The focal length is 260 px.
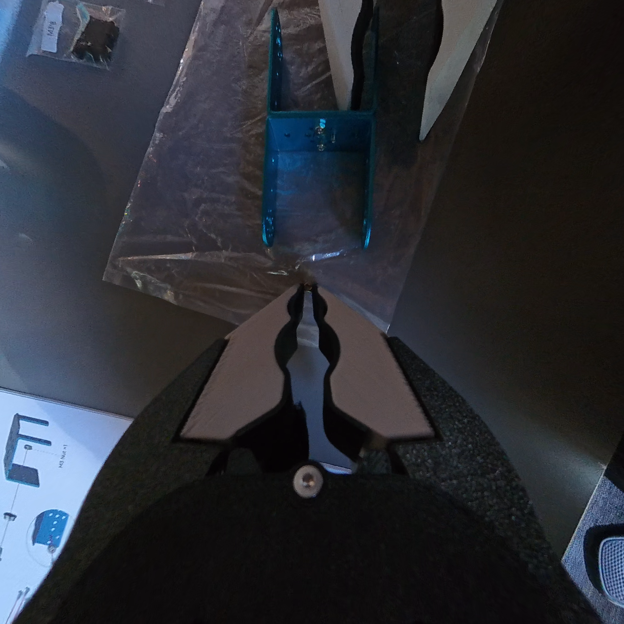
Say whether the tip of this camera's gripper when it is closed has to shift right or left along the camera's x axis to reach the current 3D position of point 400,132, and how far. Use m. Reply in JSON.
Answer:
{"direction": "right", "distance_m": 0.053}

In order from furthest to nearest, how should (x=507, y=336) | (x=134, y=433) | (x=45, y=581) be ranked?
(x=507, y=336) > (x=134, y=433) > (x=45, y=581)

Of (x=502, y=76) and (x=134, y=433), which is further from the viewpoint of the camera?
(x=502, y=76)

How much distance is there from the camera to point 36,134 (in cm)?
16.9

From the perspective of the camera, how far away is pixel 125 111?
0.17 metres

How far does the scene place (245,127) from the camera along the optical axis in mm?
161

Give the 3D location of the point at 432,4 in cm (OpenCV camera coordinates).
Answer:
(7.2, -18.3, 15.6)

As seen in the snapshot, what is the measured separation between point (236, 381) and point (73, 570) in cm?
4.4

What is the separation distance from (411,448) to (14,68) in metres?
0.31

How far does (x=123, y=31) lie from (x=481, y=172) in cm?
24.0

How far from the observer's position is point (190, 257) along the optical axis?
162 mm

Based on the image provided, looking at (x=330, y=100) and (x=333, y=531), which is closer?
(x=333, y=531)

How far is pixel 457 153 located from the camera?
6.04 inches

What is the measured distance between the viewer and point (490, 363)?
150mm

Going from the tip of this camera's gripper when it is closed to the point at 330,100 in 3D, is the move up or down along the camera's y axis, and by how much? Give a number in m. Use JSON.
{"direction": "up", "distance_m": 0.113}

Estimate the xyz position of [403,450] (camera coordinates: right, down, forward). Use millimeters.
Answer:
(21, 32, 61)

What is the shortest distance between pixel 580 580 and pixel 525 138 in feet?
1.34

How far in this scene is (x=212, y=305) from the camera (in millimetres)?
160

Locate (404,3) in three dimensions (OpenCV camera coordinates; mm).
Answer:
(55, -185, 156)

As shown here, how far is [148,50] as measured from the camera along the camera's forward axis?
0.17 meters

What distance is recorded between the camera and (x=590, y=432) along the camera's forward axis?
0.15m

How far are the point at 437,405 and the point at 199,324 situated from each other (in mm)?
137

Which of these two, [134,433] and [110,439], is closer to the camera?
[134,433]

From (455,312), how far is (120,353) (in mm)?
204

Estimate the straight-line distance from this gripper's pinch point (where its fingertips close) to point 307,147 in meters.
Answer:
0.08

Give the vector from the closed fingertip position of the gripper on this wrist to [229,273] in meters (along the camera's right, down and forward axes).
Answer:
(-0.050, -0.009, 0.007)

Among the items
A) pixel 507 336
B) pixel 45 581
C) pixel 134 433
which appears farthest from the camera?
pixel 507 336
